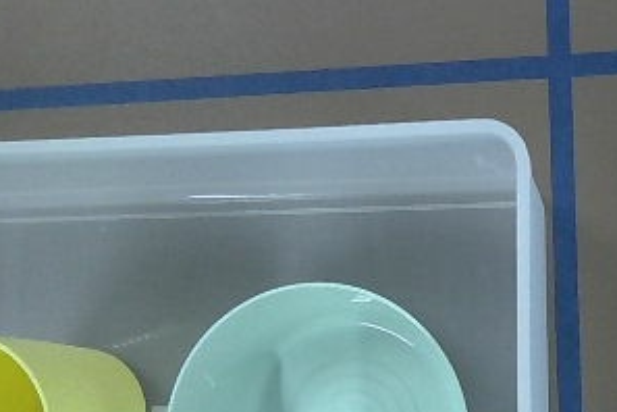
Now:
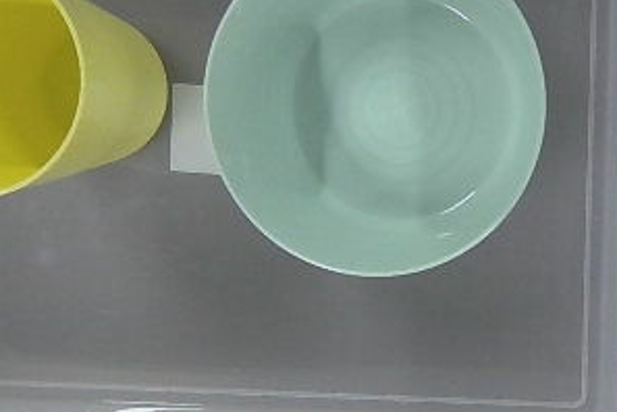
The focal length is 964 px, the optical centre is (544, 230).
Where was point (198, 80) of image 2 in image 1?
[175, 402]
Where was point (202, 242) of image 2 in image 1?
out of view
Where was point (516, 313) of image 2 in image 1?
out of view
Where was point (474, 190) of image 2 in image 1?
out of view
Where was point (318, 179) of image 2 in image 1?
out of view
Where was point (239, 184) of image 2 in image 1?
out of view
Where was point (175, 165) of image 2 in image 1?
out of view
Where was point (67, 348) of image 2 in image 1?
out of view
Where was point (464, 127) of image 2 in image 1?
out of view
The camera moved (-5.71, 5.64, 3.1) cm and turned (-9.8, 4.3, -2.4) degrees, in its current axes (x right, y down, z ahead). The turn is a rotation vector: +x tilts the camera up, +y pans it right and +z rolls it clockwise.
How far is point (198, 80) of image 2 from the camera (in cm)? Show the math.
Same point in image 1: (175, 402)
Lens distortion: small
Without the rotation = (175, 402) rotated by (9.8, -4.3, 2.4) degrees = (92, 221)
Shift in y = 221 − 80 = 141 px
Pixels from centre = 221 − 230 = -9 px
Depth = (focal length × move down − pixels from centre × move ahead) ÷ shift = (964 × 5.64 − (-9) × 3.1) ÷ 141 = (5436.96 − (-27.9)) ÷ 141 = 5464.86 ÷ 141 = 38.8 cm
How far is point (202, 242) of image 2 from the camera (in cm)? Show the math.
Same point in image 1: out of view, so can't triangulate
Depth ≈ 39.4 cm
